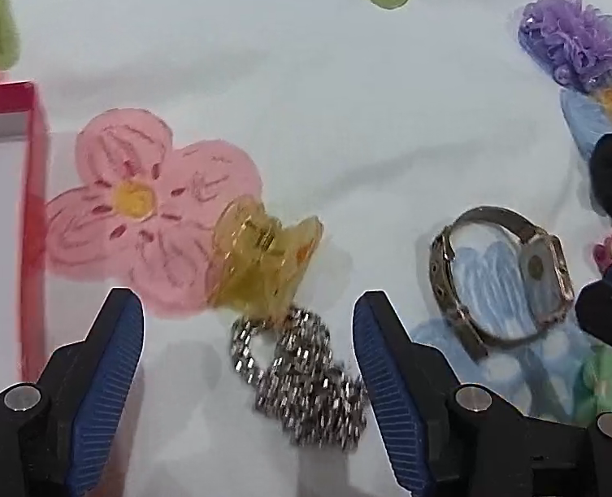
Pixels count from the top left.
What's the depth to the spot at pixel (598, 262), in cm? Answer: 21.8 cm
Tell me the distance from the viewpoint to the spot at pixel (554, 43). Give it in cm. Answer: 26.5 cm
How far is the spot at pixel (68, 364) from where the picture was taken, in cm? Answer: 8.8 cm
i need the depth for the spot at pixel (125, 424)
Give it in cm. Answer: 14.5 cm
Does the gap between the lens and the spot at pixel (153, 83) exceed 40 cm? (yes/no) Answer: No
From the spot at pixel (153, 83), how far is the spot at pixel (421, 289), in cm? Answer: 13.4 cm
